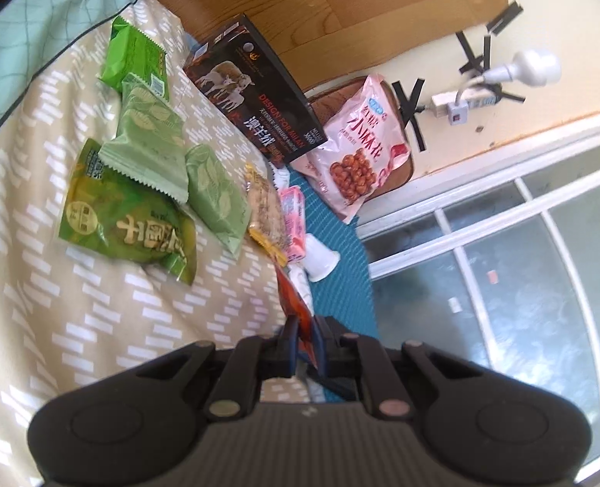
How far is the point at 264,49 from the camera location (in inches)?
10.05

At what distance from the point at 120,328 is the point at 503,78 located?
60.9 centimetres

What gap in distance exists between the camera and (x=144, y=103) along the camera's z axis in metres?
0.15

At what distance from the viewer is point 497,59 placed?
41.1 centimetres

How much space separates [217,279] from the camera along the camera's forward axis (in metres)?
0.19

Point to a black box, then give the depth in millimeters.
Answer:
[256, 91], 294 millimeters

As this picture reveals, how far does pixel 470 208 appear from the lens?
0.69 metres

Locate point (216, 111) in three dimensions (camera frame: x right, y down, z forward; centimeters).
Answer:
(-9.4, -14.7, 28.8)

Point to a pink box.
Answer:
[294,216]

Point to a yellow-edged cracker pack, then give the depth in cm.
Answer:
(265, 212), 26.6 cm

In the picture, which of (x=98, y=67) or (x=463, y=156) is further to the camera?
(x=463, y=156)

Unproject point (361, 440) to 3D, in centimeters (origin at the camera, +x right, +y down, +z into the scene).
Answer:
(1.2, 4.0, 4.7)

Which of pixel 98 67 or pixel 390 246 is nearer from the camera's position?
pixel 98 67

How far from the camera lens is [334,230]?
511 millimetres

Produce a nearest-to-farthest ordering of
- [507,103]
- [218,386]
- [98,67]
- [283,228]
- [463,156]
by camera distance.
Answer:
[218,386] < [98,67] < [283,228] < [507,103] < [463,156]

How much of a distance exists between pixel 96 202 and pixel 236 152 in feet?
0.65

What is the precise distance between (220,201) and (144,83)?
0.10 meters

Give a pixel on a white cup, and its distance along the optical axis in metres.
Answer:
(321,256), 0.329 metres

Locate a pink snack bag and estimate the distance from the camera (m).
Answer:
(360, 152), 0.477 m

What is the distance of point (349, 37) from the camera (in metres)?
0.37

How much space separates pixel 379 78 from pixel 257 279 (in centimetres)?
42.7

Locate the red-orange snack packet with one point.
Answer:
[296,304]

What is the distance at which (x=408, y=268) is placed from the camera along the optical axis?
684 mm
